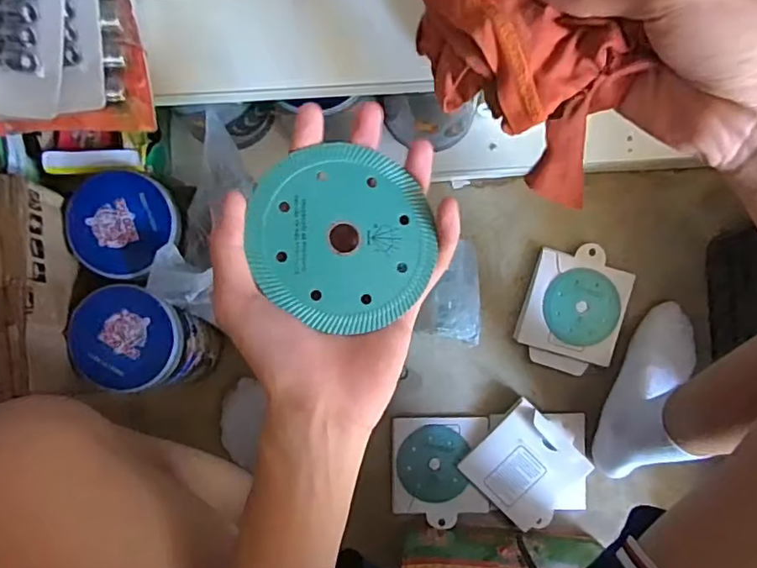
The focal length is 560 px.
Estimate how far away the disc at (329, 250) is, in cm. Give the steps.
Endpoints: (244, 238), (437, 238)
True size ≈ 10.5 cm
Size in pixels = 437 - 244 = 193 px
Distance = focal length × true size / size in pixels = 560 × 10.5 / 193 = 30.5 cm
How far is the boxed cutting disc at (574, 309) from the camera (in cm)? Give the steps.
Endpoints: (595, 242), (556, 370)
True size ≈ 18.0 cm
Size in pixels = √((595 - 556)² + (370 - 242)²) = 134 px
Distance = focal length × true size / size in pixels = 560 × 18.0 / 134 = 75.2 cm
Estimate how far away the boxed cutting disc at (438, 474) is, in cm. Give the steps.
Endpoints: (440, 417), (440, 529)
True size ≈ 15.2 cm
Size in pixels = 529 - 417 = 112 px
Distance = focal length × true size / size in pixels = 560 × 15.2 / 112 = 76.0 cm
